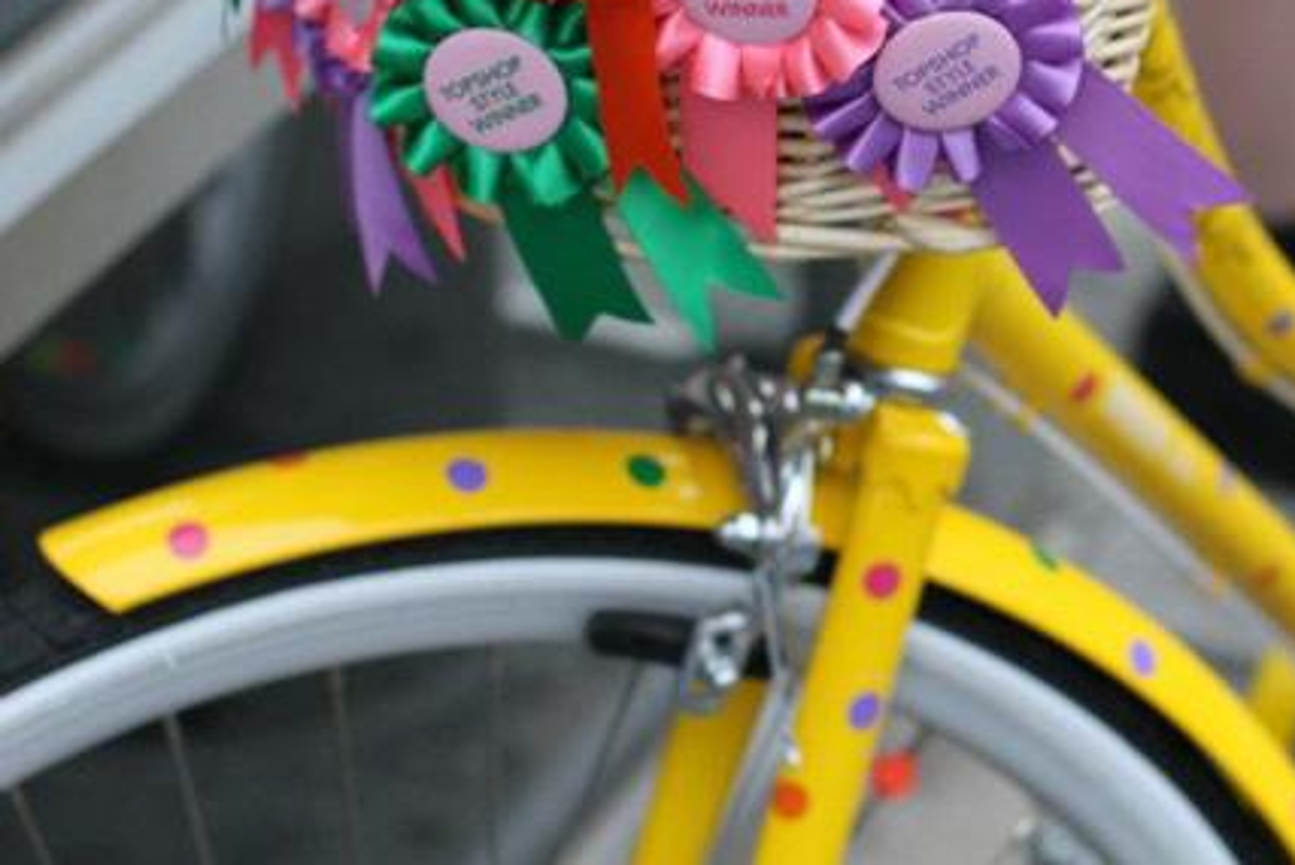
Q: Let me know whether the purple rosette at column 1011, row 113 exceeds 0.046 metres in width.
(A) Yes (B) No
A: (A) Yes
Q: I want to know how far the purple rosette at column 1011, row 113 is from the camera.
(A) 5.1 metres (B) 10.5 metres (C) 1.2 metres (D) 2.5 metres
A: (C) 1.2 metres
